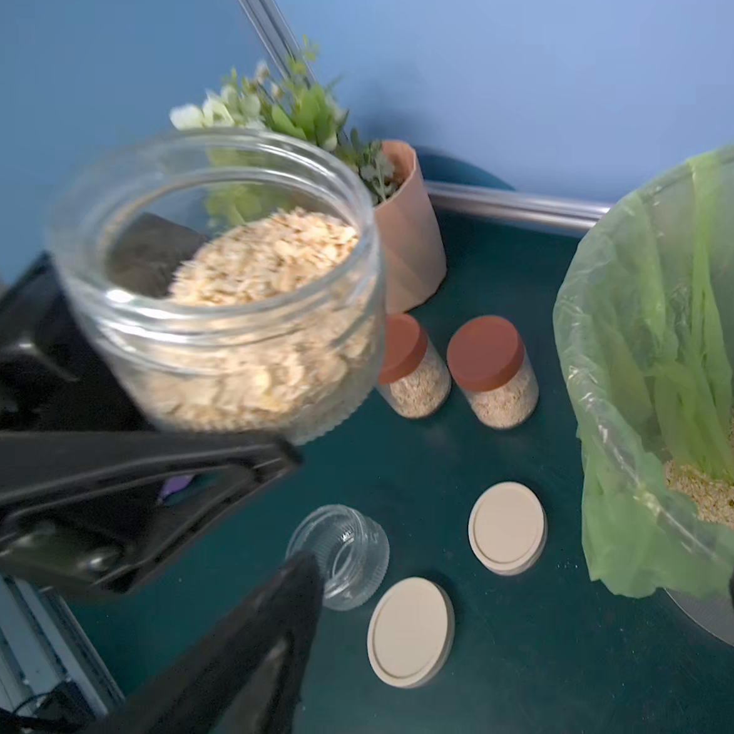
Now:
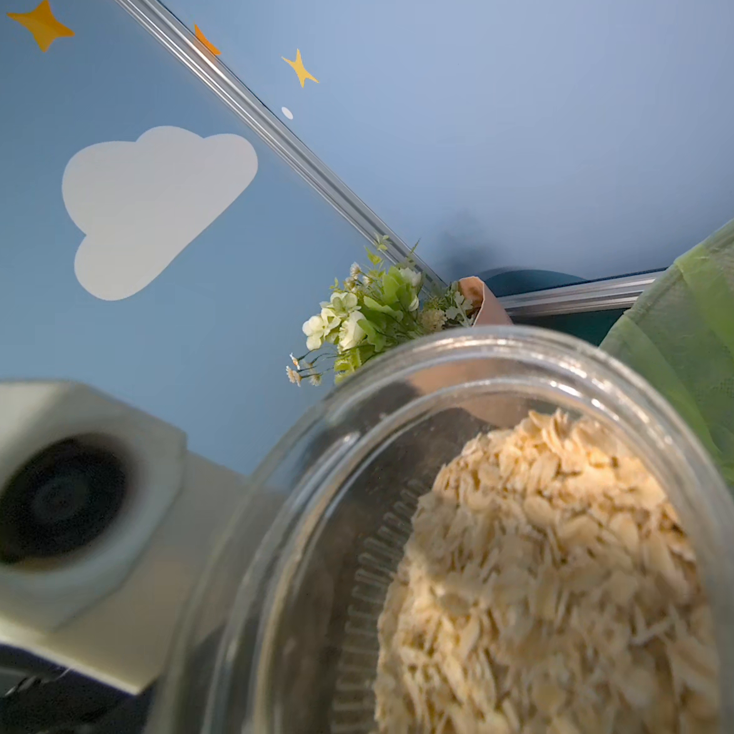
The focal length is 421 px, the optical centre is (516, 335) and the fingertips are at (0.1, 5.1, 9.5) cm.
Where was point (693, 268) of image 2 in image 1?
[703, 170]
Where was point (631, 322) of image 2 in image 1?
[637, 201]
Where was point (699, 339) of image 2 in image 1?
[674, 241]
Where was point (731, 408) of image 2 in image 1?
[674, 314]
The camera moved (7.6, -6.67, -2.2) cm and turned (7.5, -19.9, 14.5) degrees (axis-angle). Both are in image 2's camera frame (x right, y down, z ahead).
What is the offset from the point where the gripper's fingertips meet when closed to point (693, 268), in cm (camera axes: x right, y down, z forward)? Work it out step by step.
Match in image 1: (703, 170)
Lens distortion: small
Corrected for the turn = (703, 170) rotated by (-7.5, 19.9, -14.5) degrees = (845, 133)
Disparity in x = 845 - 693 = 152 px
Pixels from centre = 845 - 516 = 329 px
Depth = (focal length * move right - pixels from centre * move ahead) / disparity = (421 * 7.6 - 329 * (-2.2)) / 152 = (3199.6 - (-723.8)) / 152 = 3923.4 / 152 = 25.8 cm
Right of the camera: about 10.8 cm
Down from the camera: about -3.8 cm
From the fingertips = (right, down, depth) - fingertips = (10.8, -3.8, 25.8) - (0.1, 5.1, 9.5) = (10.7, -8.9, 16.3) cm
Between the fingers? no
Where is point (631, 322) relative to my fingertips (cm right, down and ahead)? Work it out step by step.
Match in image 1: (637, 201)
Lens distortion: small
Corrected for the turn = (637, 201) rotated by (-7.5, 19.9, -14.5) degrees = (771, 194)
Disparity in x = 771 - 631 = 140 px
Pixels from centre = 771 - 516 = 255 px
Depth = (focal length * move right - pixels from centre * move ahead) / disparity = (421 * 7.6 - 255 * (-2.2)) / 140 = (3199.6 - (-561)) / 140 = 3760.6 / 140 = 26.9 cm
Right of the camera = (x - centre x) * depth / focal length = (631 - 516) * 26.9 / 421 = 7.3 cm
Down from the camera = (y - centre y) * depth / focal length = (322 - 335) * 26.9 / 421 = -0.8 cm
From the fingertips = (right, down, depth) - fingertips = (7.3, -0.8, 26.9) - (0.1, 5.1, 9.5) = (7.2, -5.9, 17.4) cm
Between the fingers? no
